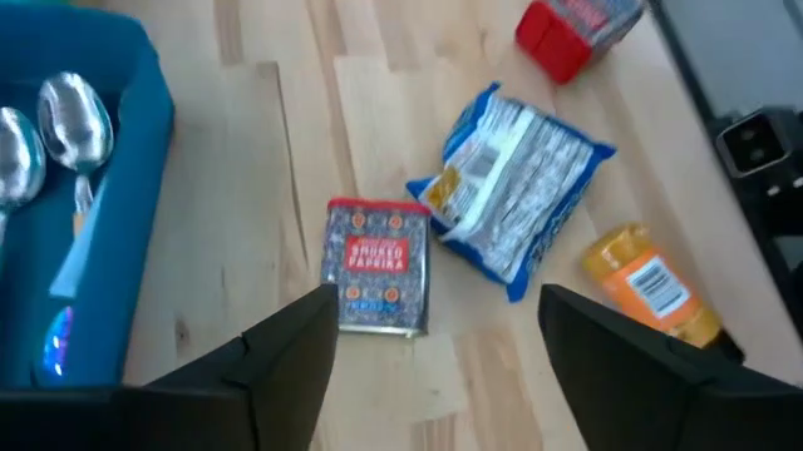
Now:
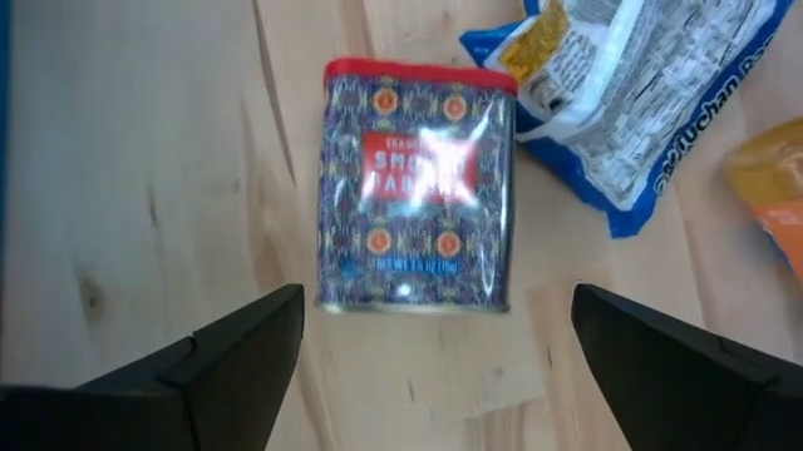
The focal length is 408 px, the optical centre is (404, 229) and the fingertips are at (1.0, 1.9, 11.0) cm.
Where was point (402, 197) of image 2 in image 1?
[366, 269]
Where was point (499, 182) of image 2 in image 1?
[421, 261]
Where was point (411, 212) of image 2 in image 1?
[371, 277]
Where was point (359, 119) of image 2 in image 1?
[345, 229]
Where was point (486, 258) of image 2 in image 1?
[412, 303]
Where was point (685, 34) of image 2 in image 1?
[531, 182]
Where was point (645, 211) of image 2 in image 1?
[522, 282]
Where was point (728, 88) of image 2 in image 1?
[567, 210]
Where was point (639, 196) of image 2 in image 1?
[516, 272]
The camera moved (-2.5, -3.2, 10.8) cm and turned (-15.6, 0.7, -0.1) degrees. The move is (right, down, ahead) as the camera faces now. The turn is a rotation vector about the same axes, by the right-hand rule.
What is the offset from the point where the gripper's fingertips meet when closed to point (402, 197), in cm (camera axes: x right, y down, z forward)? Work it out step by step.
Match in image 1: (366, 269)
Lens distortion: small
Corrected for the turn = (366, 269) rotated by (15.6, -0.7, 0.1) degrees = (361, 157)
Shift in x = 361 - 402 = -41 px
Pixels from centre = 361 - 404 = -43 px
Depth = (focal length * move right - pixels from centre * move ahead) / shift = (408 * (-2.5) - (-43) * 10.8) / (-41) = (-1020 - (-464.4)) / (-41) = -555.6 / (-41) = 13.6 cm
Right of the camera = (x - centre x) * depth / focal length = (402 - 404) * 13.6 / 408 = -0.1 cm
Down from the camera = (y - centre y) * depth / focal length = (197 - 229) * 13.6 / 408 = -1.1 cm
From the fingertips = (right, down, depth) - fingertips = (-0.1, -1.1, 13.6) - (1.0, 1.9, 11.0) = (-1.1, -3.0, 2.6) cm
Between the fingers? no
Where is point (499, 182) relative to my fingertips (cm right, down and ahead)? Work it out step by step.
Match in image 1: (421, 261)
Lens distortion: small
Corrected for the turn = (421, 261) rotated by (15.6, -0.7, 0.1) degrees = (416, 149)
Shift in x = 416 - 499 = -83 px
Pixels from centre = 416 - 404 = 12 px
Depth = (focal length * move right - pixels from centre * move ahead) / shift = (408 * (-2.5) - 12 * 10.8) / (-83) = (-1020 - 129.6) / (-83) = -1149.6 / (-83) = 13.9 cm
Right of the camera = (x - centre x) * depth / focal length = (499 - 404) * 13.9 / 408 = 3.2 cm
Down from the camera = (y - centre y) * depth / focal length = (182 - 229) * 13.9 / 408 = -1.6 cm
From the fingertips = (right, down, depth) - fingertips = (3.2, -1.6, 13.9) - (1.0, 1.9, 11.0) = (2.2, -3.5, 2.9) cm
Between the fingers? no
